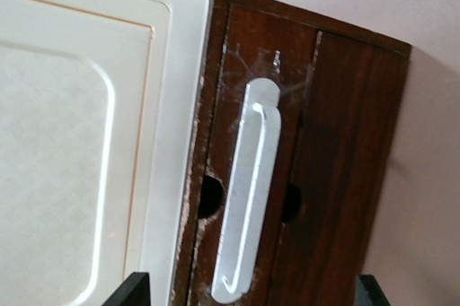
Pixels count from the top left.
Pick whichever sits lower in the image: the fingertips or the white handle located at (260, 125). The fingertips.
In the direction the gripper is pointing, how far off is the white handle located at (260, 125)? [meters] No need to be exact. About 0.14m.
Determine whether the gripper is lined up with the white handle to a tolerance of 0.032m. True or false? False.
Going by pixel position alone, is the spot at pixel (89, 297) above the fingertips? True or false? False.
